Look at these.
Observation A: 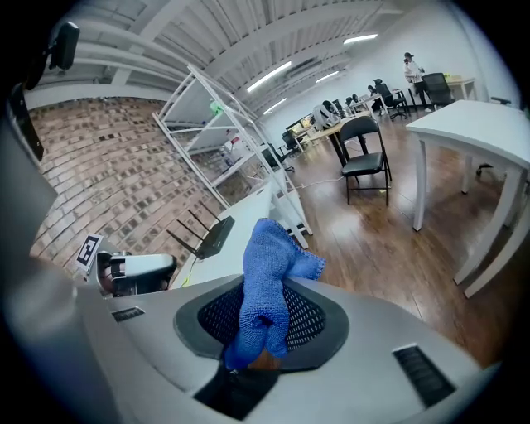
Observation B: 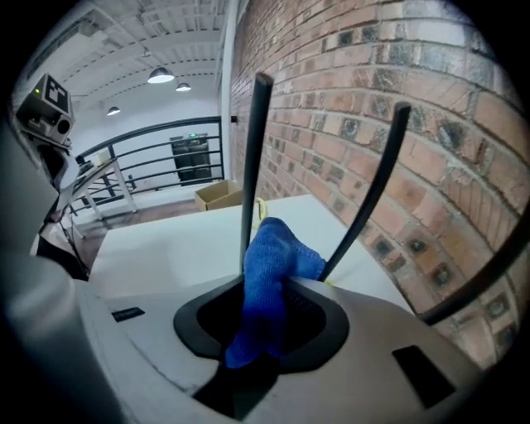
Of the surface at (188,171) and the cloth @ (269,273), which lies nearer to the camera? the cloth @ (269,273)
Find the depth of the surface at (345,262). 21.6 centimeters
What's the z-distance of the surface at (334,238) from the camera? 26.3 centimeters
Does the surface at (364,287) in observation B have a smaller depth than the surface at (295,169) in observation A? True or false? true
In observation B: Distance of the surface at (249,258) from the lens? 9.6 centimeters
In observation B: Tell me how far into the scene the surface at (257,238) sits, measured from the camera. 10.6 centimeters
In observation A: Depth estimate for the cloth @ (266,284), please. 8.5 centimeters
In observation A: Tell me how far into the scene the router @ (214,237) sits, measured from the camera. 59.2 centimeters
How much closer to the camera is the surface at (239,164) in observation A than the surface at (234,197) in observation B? 22.5 centimeters
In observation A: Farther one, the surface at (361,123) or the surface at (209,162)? the surface at (209,162)
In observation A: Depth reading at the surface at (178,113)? 98.4 centimeters
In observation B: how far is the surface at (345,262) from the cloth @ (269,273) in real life 21.4 centimeters
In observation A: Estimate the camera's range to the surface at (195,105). 103.1 centimeters
